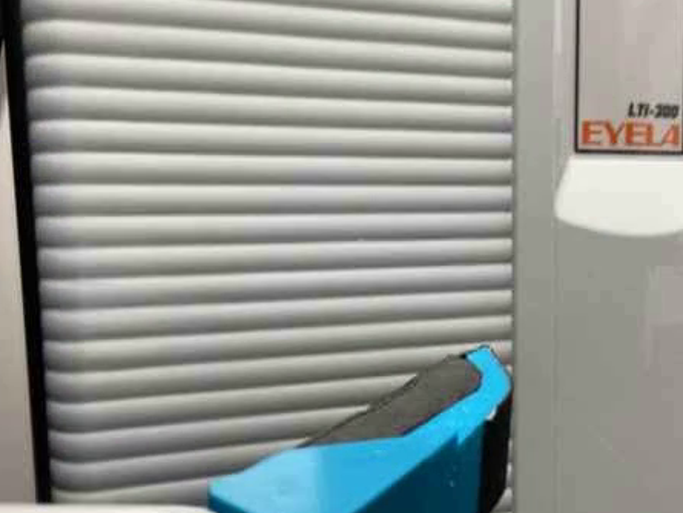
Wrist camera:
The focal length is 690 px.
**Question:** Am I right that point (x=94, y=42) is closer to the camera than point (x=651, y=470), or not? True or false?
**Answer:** True.

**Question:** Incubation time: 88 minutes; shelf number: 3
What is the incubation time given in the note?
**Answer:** 88 minutes

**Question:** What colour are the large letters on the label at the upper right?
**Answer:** The large letters are orange-red.

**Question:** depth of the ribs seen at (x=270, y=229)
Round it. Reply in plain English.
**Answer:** Seen from the camera, the ribs seen at (x=270, y=229) lies at a depth of 18 cm.

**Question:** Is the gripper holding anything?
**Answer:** No, the gripper doesn't appear to be holding anything.

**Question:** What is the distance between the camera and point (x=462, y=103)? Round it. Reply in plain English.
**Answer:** Measured from the camera, point (x=462, y=103) is 19 cm away.

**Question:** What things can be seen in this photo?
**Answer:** A ribbed pale panel, a smooth grey panel with a label and a white handle-like part, and part of the gripper are in view.

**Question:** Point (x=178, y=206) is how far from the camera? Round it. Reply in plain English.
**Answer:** Relative to the camera, point (x=178, y=206) sits at a depth of 18 cm.

